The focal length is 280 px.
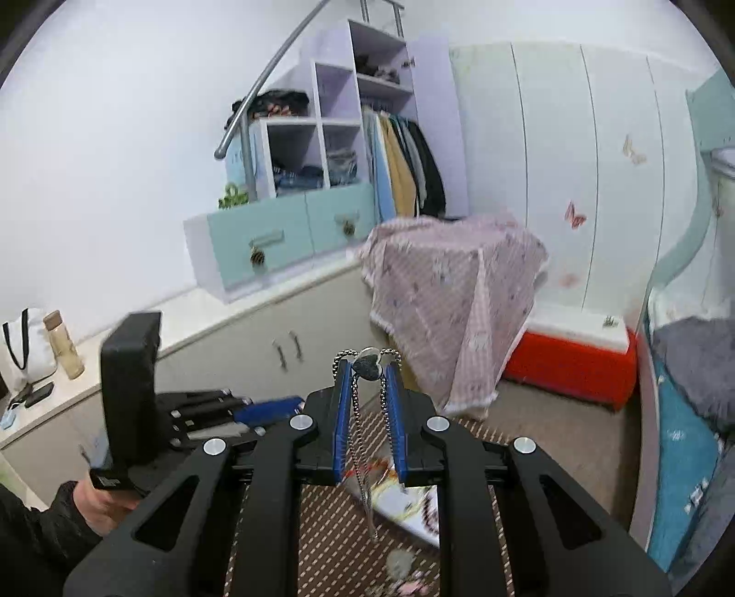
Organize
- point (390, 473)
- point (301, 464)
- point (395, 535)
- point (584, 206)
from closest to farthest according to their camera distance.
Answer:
1. point (301, 464)
2. point (395, 535)
3. point (390, 473)
4. point (584, 206)

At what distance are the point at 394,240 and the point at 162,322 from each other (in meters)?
0.903

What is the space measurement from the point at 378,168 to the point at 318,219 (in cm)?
38.7

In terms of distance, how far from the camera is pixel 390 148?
1.141 meters

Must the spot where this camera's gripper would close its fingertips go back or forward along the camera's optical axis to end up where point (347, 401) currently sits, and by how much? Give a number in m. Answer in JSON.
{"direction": "back", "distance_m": 0.037}

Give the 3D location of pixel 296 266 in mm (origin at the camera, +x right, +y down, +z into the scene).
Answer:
(-249, -119, 999)

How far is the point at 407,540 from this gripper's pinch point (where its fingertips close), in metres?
0.268

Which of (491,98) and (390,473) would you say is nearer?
(390,473)

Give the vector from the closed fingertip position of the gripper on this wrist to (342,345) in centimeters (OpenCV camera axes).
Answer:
(-9.2, 14.2, 97.3)

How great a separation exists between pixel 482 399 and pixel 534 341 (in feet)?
1.578

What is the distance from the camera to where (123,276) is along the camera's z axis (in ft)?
2.708

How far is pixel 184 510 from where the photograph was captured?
4.4cm

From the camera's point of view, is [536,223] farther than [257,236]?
Yes

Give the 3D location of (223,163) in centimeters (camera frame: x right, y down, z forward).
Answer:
(-62.9, -60.0, 103.5)

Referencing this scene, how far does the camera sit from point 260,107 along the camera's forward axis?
31.24 inches

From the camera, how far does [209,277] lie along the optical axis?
2.943ft

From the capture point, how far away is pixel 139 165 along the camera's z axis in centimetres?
76.5

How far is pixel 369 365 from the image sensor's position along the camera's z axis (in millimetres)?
122

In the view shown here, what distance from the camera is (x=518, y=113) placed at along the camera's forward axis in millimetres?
1067

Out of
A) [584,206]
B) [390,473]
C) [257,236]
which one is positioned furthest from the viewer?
[584,206]

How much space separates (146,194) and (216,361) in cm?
75.7

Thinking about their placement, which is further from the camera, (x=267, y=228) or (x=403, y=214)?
(x=403, y=214)

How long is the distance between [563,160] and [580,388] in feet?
3.698

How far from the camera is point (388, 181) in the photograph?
1156 millimetres

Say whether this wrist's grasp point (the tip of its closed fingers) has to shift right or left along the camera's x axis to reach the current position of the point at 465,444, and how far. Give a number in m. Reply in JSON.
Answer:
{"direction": "right", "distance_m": 0.026}

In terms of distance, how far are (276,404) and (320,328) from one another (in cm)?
79.8

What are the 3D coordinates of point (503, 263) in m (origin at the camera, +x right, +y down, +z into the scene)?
(0.521, -0.136, 0.981)
